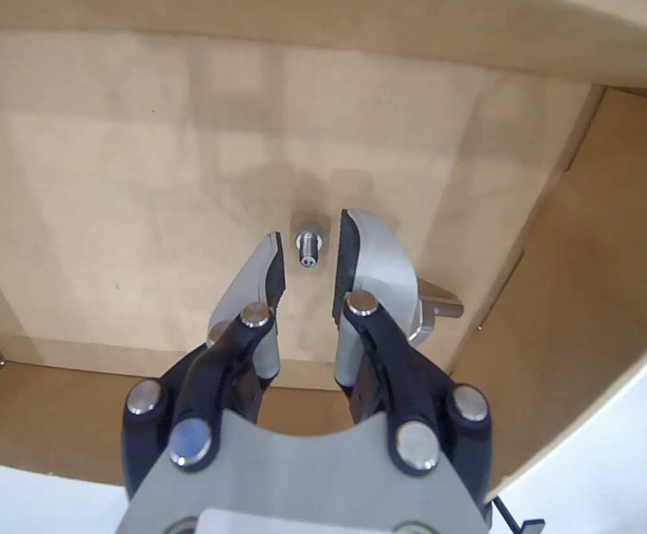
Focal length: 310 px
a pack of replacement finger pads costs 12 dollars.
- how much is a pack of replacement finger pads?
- a pack of replacement finger pads costs 12 dollars.
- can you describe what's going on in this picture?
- a two-fingered gripper is reaching down into an open box, with its fingers apart around a small shiny part. another metal piece is partly hidden behind the right finger. the rest of the box floor looks mostly empty, and there's a pale surface outside it.
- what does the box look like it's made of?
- brown cardboard
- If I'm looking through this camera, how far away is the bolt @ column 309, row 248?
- Approx. 0.132 m
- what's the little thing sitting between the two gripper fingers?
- a small metal bolt or fitting
